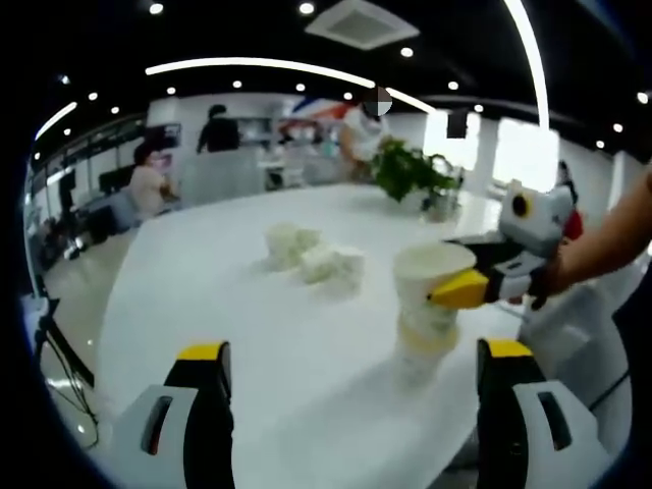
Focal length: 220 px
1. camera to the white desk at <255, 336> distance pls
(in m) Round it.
Around 0.28 m.
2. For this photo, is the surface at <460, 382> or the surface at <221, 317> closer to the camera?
The surface at <460, 382>.
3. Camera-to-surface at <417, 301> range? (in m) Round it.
Around 0.17 m.
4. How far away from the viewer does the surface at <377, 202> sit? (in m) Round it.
Around 1.04 m.
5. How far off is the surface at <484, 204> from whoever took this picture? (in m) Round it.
Around 1.39 m.
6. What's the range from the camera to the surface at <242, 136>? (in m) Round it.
Around 3.96 m.
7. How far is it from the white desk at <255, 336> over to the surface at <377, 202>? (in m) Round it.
Around 0.88 m.
